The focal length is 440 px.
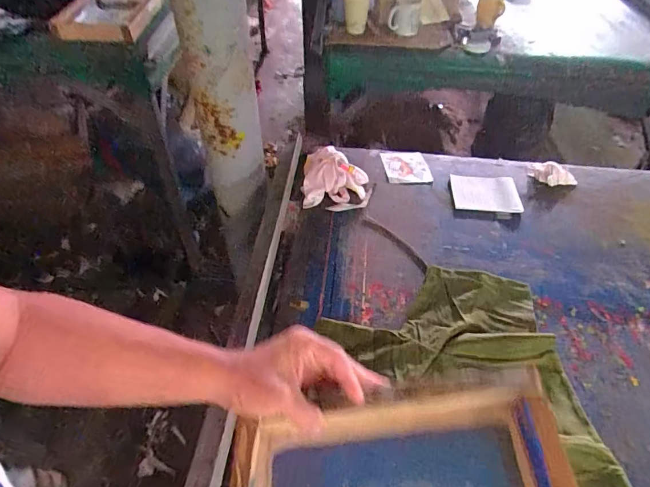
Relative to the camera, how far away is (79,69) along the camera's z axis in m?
1.31

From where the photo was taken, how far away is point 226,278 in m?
1.82

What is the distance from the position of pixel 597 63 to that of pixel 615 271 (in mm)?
833

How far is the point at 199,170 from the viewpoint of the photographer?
5.266 ft

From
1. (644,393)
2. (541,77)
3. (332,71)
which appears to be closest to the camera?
(644,393)

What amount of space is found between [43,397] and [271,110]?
216.2 cm

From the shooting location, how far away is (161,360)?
0.45m

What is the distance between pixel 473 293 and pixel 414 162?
34.9 cm

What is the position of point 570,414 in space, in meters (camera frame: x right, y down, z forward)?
(0.302, 0.210, 0.533)

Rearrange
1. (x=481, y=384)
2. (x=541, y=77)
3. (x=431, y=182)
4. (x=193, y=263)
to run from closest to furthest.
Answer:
(x=481, y=384) → (x=431, y=182) → (x=541, y=77) → (x=193, y=263)

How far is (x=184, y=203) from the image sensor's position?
5.550 ft

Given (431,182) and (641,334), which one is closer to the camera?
(641,334)

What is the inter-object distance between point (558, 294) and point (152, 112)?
1.25 metres

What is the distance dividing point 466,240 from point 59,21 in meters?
1.25

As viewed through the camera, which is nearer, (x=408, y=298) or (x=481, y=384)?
(x=481, y=384)

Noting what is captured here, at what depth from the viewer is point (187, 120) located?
1.43 metres

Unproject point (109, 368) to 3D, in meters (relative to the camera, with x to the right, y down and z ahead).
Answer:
(-0.208, 0.121, 0.438)

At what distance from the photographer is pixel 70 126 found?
1.44 metres

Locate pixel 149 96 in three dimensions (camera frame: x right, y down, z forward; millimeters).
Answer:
(-528, -443, 1349)

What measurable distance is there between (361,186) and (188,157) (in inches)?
35.29

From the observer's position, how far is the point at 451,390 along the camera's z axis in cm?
43.6

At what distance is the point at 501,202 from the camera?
0.79m

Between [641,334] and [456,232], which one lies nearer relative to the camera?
[641,334]
